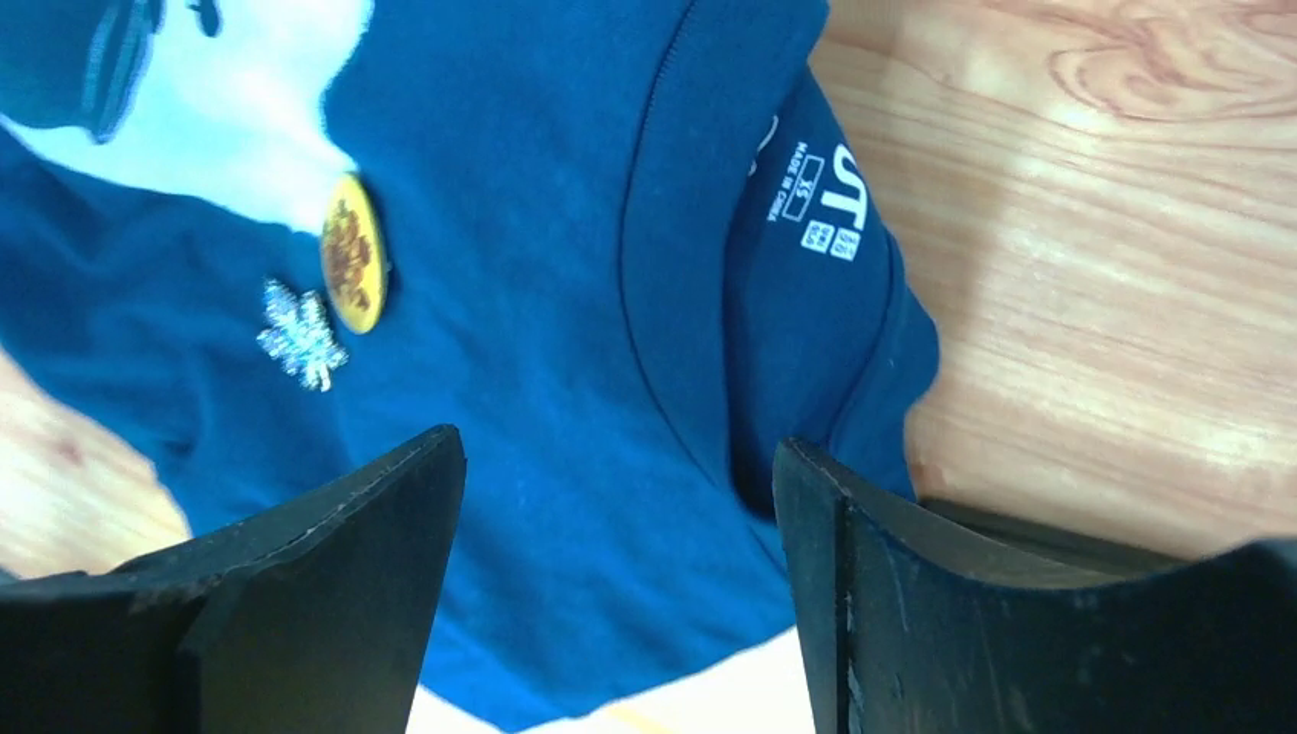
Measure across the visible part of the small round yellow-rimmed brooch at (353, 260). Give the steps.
Physical span ≈ 4.0 cm
Endpoints: (337, 186), (368, 329)
Span in the image = √((368 − 337)² + (329 − 186)²) = 146 px
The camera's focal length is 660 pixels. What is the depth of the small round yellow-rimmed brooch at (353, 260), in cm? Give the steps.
Depth = focal length × physical span / span in the image = 660 × 4.0 / 146 = 18.1 cm
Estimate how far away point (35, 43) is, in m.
0.204
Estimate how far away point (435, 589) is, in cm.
12.8
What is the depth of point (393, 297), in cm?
18.7
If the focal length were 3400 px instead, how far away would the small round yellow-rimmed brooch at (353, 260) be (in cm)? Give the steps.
Depth = focal length × physical span / span in the image = 3400 × 4.0 / 146 = 93.2 cm
